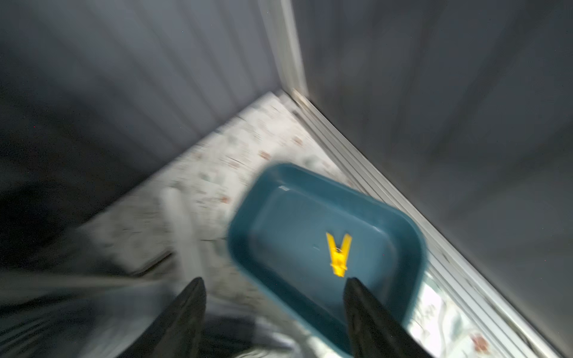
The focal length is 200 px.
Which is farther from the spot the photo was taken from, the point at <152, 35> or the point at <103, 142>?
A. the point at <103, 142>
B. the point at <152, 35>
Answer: A.
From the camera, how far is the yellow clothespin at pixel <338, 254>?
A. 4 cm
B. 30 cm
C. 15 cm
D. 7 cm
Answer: B.
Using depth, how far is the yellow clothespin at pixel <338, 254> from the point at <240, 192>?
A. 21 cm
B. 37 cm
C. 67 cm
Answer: A.
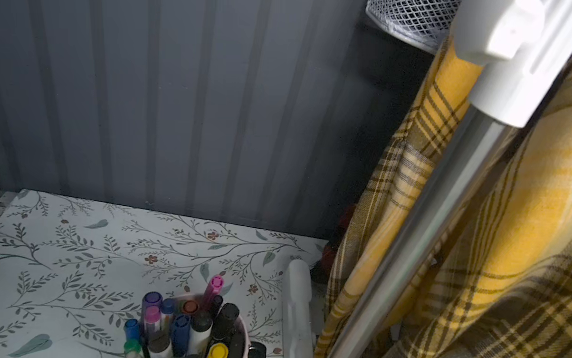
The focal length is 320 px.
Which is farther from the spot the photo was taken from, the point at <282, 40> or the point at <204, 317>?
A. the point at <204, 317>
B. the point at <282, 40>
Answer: B.
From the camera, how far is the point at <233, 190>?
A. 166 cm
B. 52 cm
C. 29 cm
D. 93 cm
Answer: B.
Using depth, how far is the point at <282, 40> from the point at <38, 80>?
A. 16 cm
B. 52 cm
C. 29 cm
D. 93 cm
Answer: C.
